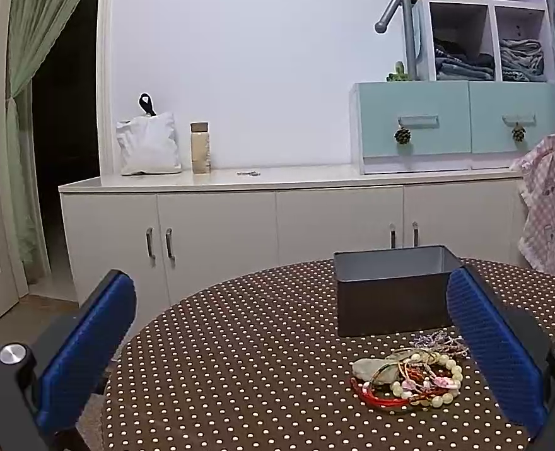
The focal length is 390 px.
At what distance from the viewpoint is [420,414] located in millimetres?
268

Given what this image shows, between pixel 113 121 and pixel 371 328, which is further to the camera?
pixel 113 121

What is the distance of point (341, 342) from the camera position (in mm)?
394

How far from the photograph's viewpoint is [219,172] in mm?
1452

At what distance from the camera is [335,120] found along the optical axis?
4.915ft

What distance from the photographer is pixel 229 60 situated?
1.490 m

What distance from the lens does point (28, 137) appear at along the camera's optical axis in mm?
2059

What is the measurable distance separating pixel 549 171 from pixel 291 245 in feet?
2.678

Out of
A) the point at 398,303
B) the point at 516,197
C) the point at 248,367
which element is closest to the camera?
the point at 248,367

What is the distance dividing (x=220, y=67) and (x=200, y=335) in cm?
133.2

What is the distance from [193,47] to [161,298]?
1014mm

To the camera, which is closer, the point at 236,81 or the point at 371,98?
the point at 371,98

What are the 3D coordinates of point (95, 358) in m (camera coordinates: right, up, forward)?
(-0.044, -0.034, 0.086)

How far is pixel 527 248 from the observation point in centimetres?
104.4

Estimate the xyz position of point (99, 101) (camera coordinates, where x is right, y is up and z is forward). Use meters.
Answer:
(-0.823, 0.536, 1.595)

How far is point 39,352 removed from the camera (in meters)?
0.073

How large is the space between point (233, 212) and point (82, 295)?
2.223ft
